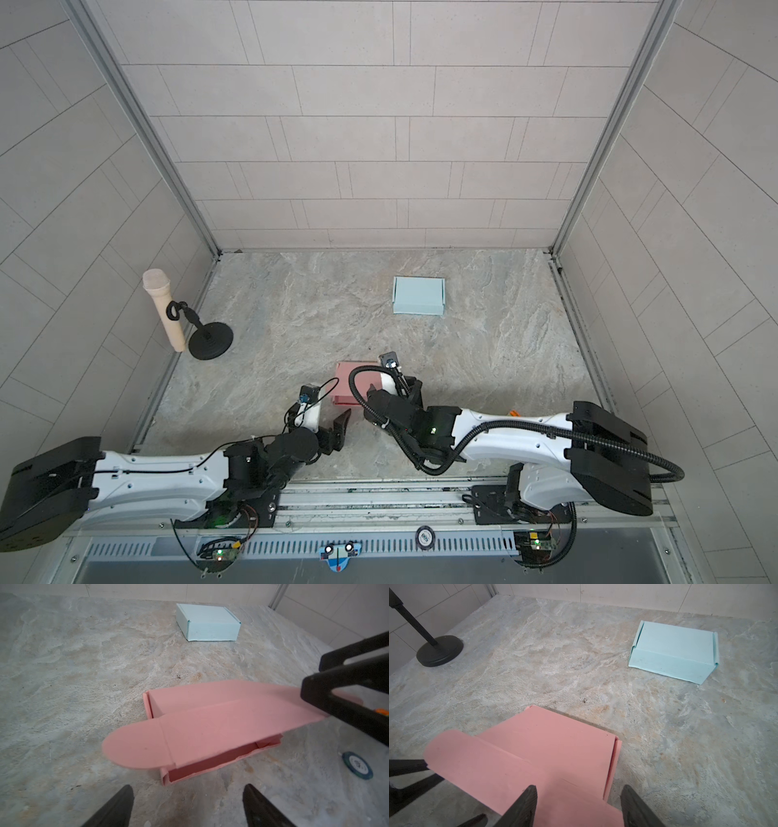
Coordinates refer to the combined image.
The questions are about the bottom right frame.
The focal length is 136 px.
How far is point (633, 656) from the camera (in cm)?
30.0
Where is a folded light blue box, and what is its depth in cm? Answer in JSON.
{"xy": [673, 651], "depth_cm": 27.3}
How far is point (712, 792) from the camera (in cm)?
19.1
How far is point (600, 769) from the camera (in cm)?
17.0
